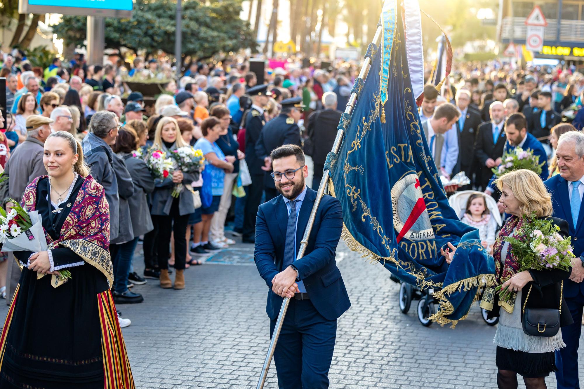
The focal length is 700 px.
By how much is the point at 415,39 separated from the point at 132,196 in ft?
12.2

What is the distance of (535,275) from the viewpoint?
15.4ft

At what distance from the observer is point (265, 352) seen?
646 centimetres

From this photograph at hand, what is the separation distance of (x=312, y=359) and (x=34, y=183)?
7.60ft

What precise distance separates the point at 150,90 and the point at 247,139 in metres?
4.58

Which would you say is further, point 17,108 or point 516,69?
point 516,69

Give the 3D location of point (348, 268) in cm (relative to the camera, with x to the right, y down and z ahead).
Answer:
(78, 102, 970)

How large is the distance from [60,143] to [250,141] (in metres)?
6.59

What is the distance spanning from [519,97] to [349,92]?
464cm

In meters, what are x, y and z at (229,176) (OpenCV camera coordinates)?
(-0.97, -0.28, 10.85)

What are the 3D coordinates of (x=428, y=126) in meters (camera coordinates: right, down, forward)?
(1.77, -0.88, 9.04)

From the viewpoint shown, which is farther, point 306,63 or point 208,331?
point 306,63

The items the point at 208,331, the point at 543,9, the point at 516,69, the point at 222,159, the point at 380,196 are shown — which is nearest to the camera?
the point at 380,196

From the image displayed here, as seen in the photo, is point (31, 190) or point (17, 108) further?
point (17, 108)

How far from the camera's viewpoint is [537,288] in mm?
4727

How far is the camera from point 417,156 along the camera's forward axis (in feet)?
18.8

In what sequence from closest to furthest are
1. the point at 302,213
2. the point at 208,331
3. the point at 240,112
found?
the point at 302,213
the point at 208,331
the point at 240,112

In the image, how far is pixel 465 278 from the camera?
5051 millimetres

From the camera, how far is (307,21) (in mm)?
58125

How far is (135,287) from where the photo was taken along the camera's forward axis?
8664 mm

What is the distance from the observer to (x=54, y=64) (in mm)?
19141

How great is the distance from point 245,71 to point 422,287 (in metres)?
17.6

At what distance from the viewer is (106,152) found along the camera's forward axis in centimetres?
701
